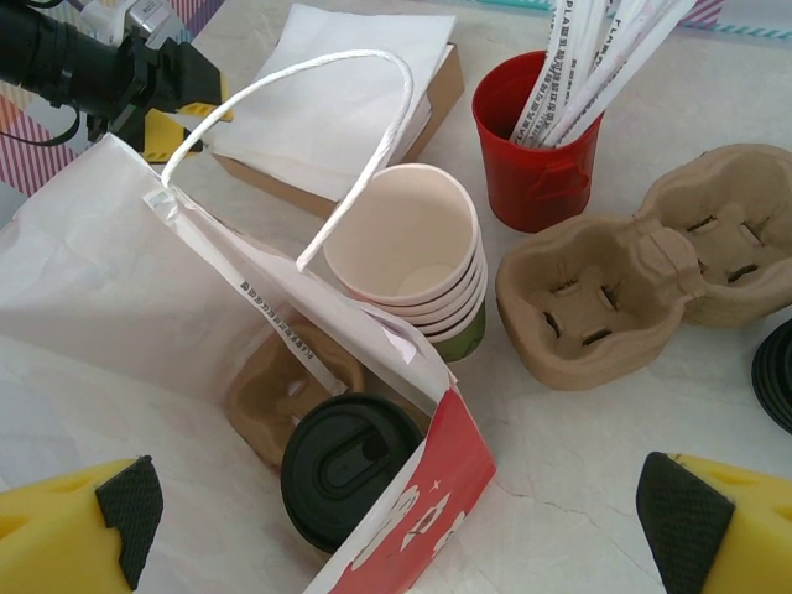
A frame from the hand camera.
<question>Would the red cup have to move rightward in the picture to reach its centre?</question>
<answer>No</answer>
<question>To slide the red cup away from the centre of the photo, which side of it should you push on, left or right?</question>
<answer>Left</answer>
